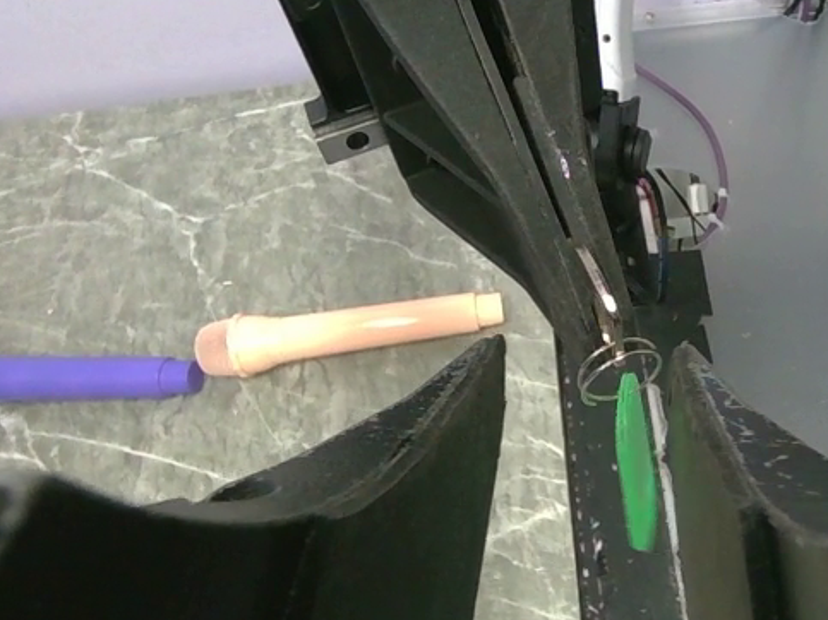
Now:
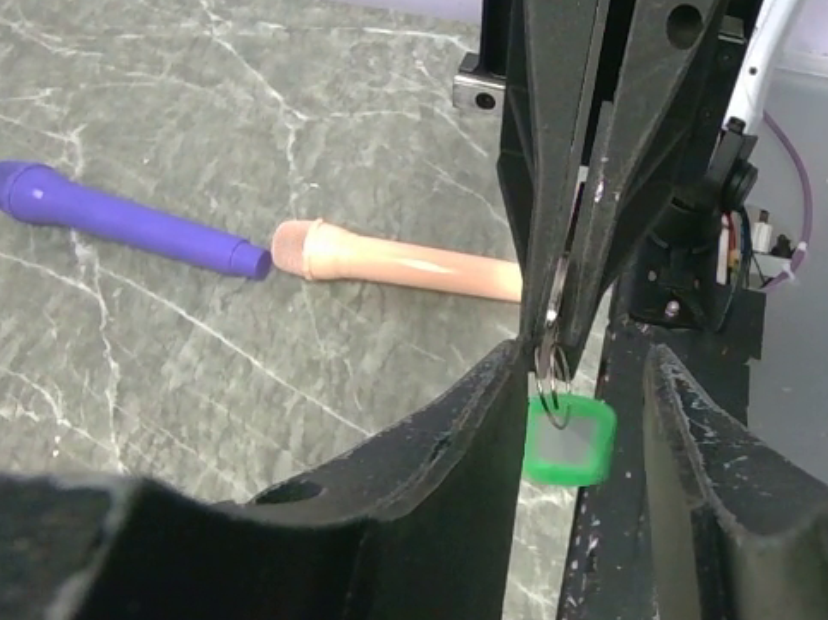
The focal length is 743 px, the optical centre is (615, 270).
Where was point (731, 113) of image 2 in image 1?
[603, 86]
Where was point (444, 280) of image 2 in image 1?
[379, 334]
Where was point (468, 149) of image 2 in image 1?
[371, 200]
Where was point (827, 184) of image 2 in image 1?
[730, 125]
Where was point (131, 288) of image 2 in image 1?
[68, 442]
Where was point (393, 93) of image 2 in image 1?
[281, 168]
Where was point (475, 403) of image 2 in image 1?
on the gripper
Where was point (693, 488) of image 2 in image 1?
on the gripper
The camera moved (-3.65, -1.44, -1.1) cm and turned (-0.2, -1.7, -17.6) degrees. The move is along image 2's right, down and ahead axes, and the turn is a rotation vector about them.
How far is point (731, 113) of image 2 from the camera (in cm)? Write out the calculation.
Same point in image 1: (603, 86)
Lens distortion: small
Corrected for the turn = (603, 86) rotated by (0.2, 1.7, 17.6) degrees = (681, 91)
Disparity in x = 681 - 731 = -50 px
Pixels from centre = 681 - 615 = 66 px
Depth = (focal length · move right - pixels from centre · move ahead) / disparity = (743 · (-3.65) - 66 · (-1.1)) / (-50) = (-2711.95 - (-72.6)) / (-50) = -2639.35 / (-50) = 52.8 cm
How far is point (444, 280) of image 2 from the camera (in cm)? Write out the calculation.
Same point in image 1: (379, 334)
Lens distortion: small
Corrected for the turn = (379, 334) rotated by (0.2, 1.7, 17.6) degrees = (395, 261)
Disparity in x = 395 - 444 = -49 px
Pixels from centre = 395 - 615 = -220 px
Depth = (focal length · move right - pixels from centre · move ahead) / disparity = (743 · (-3.65) - (-220) · (-1.1)) / (-49) = (-2711.95 - 242) / (-49) = -2953.95 / (-49) = 60.3 cm
